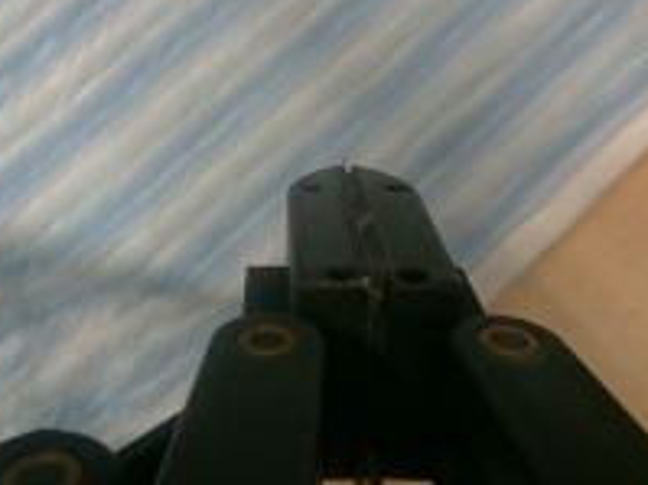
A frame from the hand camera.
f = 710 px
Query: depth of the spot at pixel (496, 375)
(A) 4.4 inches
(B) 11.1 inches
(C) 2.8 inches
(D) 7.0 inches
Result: (C) 2.8 inches
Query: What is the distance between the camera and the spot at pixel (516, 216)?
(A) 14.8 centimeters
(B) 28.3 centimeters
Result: (A) 14.8 centimeters
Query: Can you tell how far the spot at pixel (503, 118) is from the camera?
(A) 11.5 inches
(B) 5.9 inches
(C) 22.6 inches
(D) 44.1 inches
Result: (B) 5.9 inches
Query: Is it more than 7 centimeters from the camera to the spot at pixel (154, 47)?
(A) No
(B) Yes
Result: (B) Yes
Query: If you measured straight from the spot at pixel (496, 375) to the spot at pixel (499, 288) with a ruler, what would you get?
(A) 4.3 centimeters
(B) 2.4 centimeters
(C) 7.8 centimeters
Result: (C) 7.8 centimeters
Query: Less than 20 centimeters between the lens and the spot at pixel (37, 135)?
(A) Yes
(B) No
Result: (A) Yes
